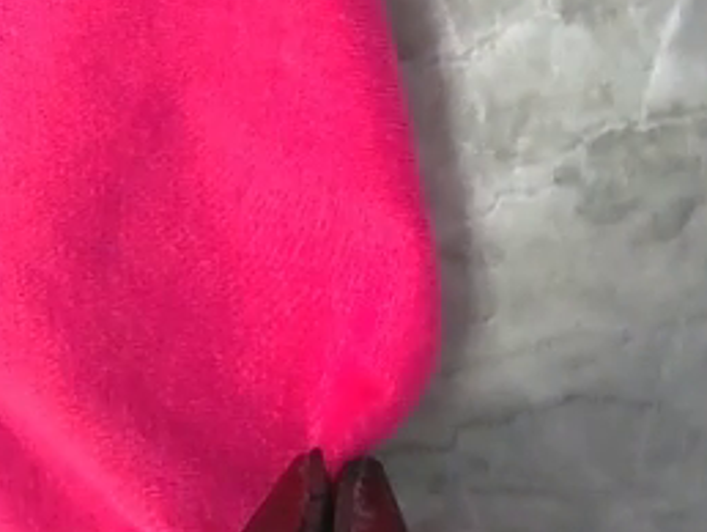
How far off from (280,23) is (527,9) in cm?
2.9

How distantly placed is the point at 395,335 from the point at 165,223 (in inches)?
1.33

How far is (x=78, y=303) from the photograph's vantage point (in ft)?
0.485

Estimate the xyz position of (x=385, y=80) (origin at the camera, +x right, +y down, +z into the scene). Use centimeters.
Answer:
(0.4, -2.1, 12.8)

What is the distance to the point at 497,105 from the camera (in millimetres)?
127

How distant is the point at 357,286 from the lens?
0.447 feet

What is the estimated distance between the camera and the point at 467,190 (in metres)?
0.131

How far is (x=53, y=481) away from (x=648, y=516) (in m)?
0.087

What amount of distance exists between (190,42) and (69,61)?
17 mm

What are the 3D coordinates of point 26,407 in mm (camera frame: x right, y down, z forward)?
(-47, 20, 154)

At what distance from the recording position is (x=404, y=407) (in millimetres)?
142

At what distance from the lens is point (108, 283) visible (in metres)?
0.147

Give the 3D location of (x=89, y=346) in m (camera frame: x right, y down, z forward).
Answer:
(-0.037, 0.011, 0.149)

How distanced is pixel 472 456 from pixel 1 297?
6.8 cm

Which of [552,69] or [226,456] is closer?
[552,69]

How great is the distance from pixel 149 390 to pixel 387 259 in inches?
1.62

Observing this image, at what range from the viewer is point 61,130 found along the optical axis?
0.462ft

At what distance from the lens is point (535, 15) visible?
12.2cm

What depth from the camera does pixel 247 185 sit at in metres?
0.137
